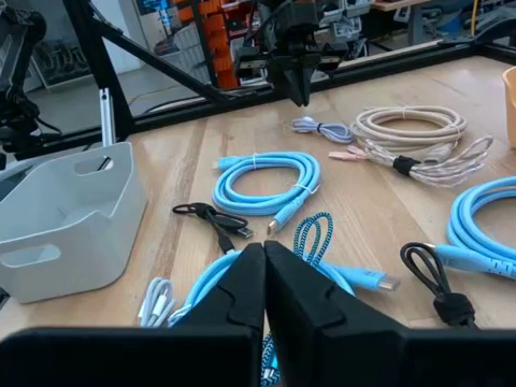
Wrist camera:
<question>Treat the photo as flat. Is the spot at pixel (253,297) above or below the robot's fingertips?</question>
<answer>Below.</answer>
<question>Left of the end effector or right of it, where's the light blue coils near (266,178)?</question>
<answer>Right.</answer>
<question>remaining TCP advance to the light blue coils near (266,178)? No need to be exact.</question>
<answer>Approx. 338 millimetres.</answer>
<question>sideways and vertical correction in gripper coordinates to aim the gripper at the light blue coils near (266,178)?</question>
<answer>40 millimetres to the right, then 84 millimetres down.</answer>
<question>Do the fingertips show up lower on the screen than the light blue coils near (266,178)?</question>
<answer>Yes.</answer>
